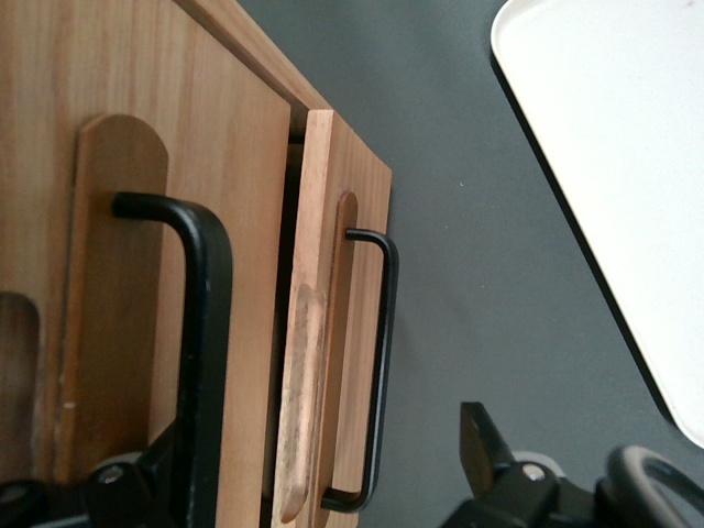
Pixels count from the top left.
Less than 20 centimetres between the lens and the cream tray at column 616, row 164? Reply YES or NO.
NO

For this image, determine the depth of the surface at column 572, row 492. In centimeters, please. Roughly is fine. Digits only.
10

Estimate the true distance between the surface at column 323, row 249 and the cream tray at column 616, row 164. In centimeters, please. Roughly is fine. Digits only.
25

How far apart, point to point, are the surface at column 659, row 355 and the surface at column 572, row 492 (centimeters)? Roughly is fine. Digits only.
28

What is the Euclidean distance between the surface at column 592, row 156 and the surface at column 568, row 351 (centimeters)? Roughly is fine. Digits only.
15

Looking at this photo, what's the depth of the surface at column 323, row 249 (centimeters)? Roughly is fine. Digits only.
23

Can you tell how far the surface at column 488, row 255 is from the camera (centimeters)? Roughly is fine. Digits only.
35

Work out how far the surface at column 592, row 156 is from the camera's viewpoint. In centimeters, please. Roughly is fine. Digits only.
33

